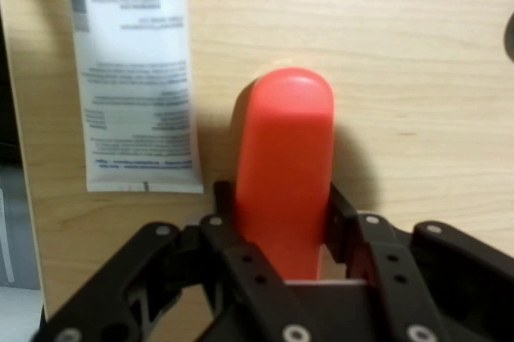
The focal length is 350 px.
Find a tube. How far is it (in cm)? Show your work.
Location: (137, 102)
Opposite edges: (79, 100), (191, 90)
Span in pixels = sqrt((191 - 79)^2 + (100 - 90)^2) = 112 px
True span: about 4.3 cm
Depth = focal length * true span / span in pixels = 350 * 4.3 / 112 = 13.4 cm
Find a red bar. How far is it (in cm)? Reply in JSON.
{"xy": [288, 154], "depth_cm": 14.4}
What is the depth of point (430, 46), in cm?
14.5
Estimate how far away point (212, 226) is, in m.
0.12
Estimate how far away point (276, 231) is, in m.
0.15
